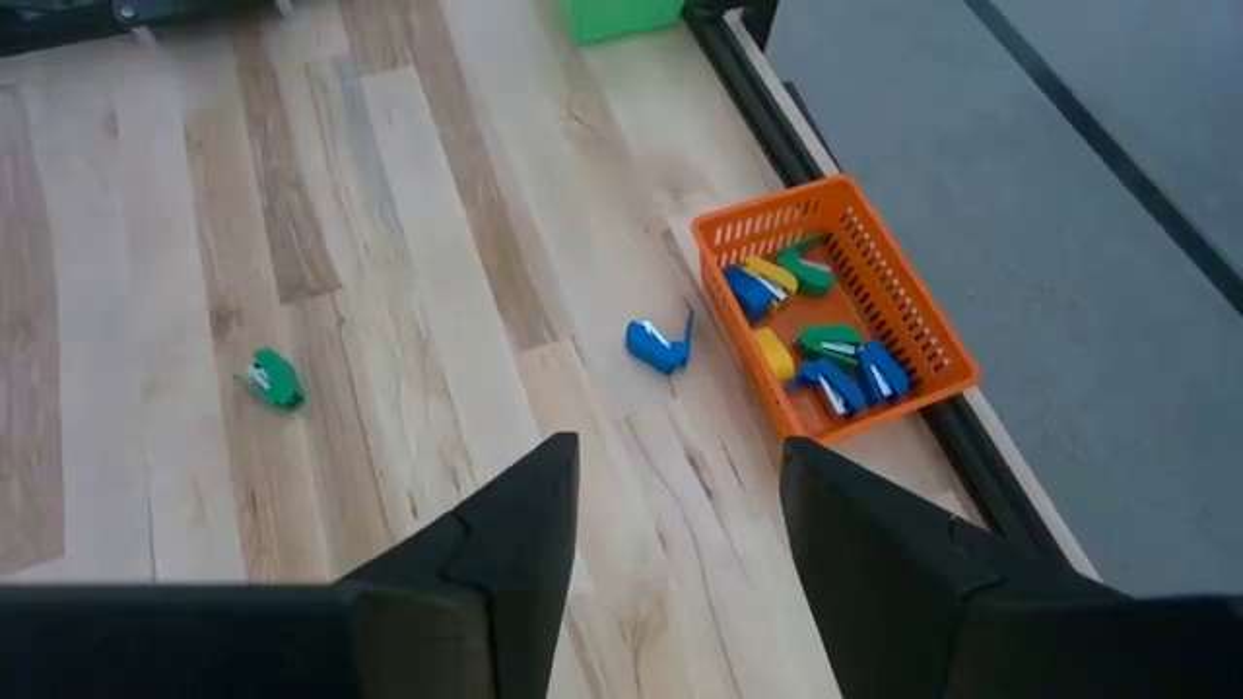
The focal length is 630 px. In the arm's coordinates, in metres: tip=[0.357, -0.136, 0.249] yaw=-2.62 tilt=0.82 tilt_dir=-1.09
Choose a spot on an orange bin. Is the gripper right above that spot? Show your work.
Orange bin: pixel (878, 299)
Spot straight below the gripper: (618, 597)
Error right in the picture: about 0.163 m
Error up in the picture: about 0.175 m
Picture right, in the arm's axes = (cos(yaw), sin(yaw)) = (cos(-2.62), sin(-2.62)) = (-0.867, -0.498)
Picture up, in the arm's axes = (-sin(yaw), cos(yaw)) = (0.498, -0.867)
Move = error right * picture right + error up * picture up = 0.163 * (-0.867, -0.498) + 0.175 * (0.498, -0.867) = (-0.054, -0.233) m
New position = tip + move = (0.357, -0.136) + (-0.054, -0.233) = (0.303, -0.369) m
Distance to move = sqrt((-0.054)^2 + (-0.233)^2) = 0.239 m
Lined up (within 0.02 m)? 0.239 >= 0.02, so no
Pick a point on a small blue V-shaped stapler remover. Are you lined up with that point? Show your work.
Small blue V-shaped stapler remover: pixel (667, 356)
Spot straight below the gripper: (618, 597)
Error right in the picture: about 0.028 m
Error up in the picture: about 0.137 m
Picture right, in the arm's axes = (cos(yaw), sin(yaw)) = (cos(-2.62), sin(-2.62)) = (-0.867, -0.498)
Picture up, in the arm's axes = (-sin(yaw), cos(yaw)) = (0.498, -0.867)
Move = error right * picture right + error up * picture up = 0.028 * (-0.867, -0.498) + 0.137 * (0.498, -0.867) = (0.044, -0.133) m
New position = tip + move = (0.357, -0.136) + (0.044, -0.133) = (0.401, -0.269) m
Distance to move = sqrt(0.044^2 + (-0.133)^2) = 0.140 m
Lined up (within 0.02 m)? 0.140 >= 0.02, so no
